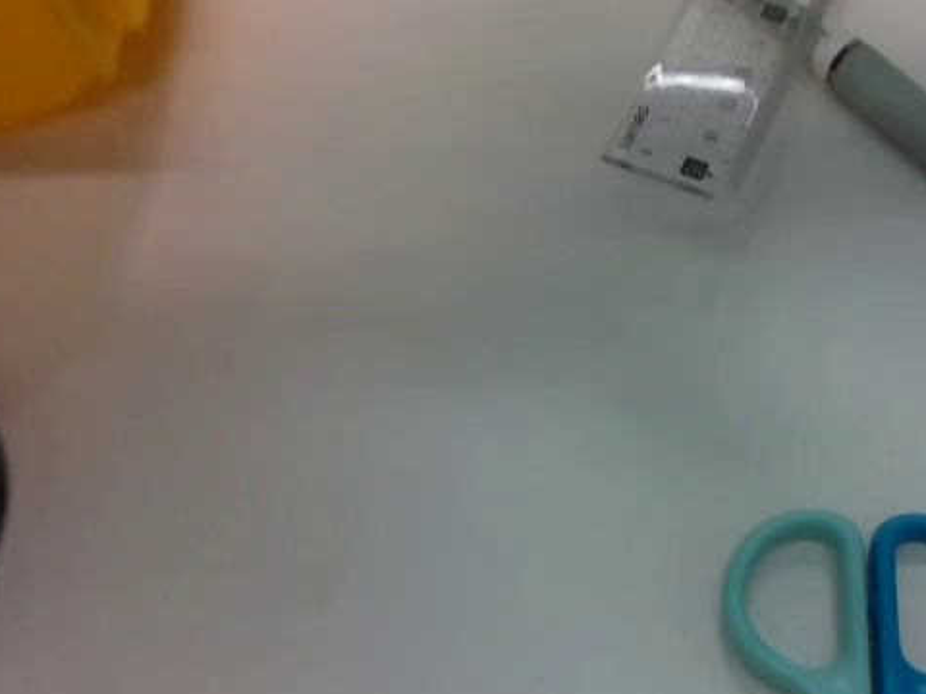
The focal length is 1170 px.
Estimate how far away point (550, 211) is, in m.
0.264
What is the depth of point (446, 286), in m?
0.258
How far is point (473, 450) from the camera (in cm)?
24.1
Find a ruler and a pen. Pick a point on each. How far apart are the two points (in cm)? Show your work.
Ruler: at (703, 112), depth ≈ 24.8 cm
Pen: at (857, 74), depth ≈ 26.1 cm
Offset across the image ≈ 3.7 cm
Depth offset = 26.1 - 24.8 = 1.3 cm
Straight-line distance = sqrt(offset across the image^2 + depth offset^2) = sqrt(3.7^2 + 1.3^2) = 3.9 cm
